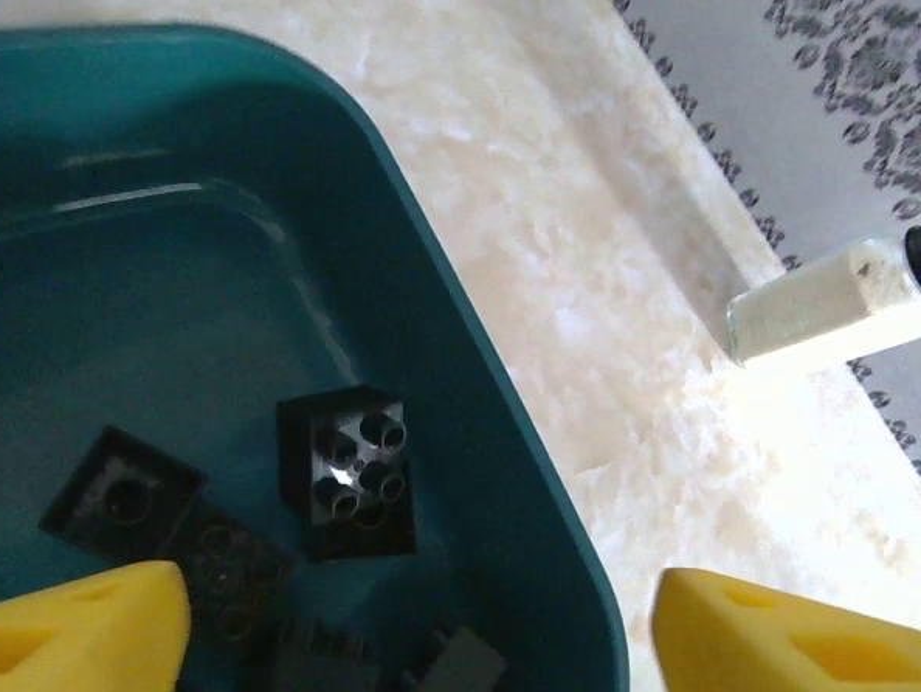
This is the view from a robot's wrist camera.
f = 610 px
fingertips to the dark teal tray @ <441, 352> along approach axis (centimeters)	10.6
